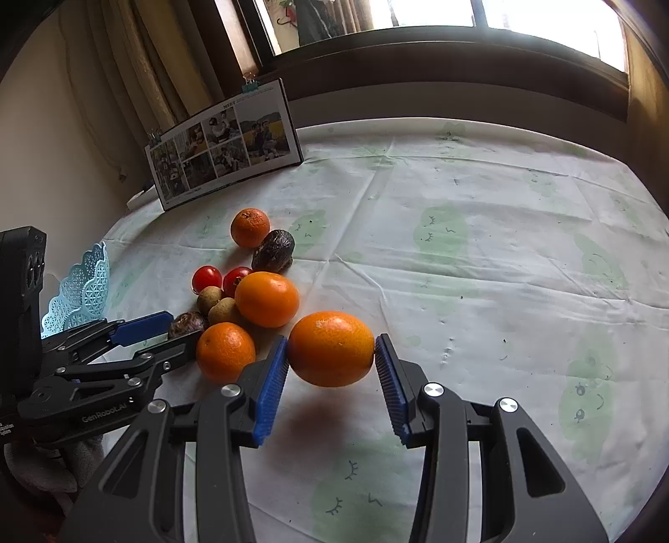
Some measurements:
**Question:** Confirm or deny: the big orange at 330,346 is wider than 56 millimetres.
**Answer:** No

**Question:** What's farther from the viewpoint: the tomato at 208,276 or the big orange at 330,346?
**Answer:** The tomato

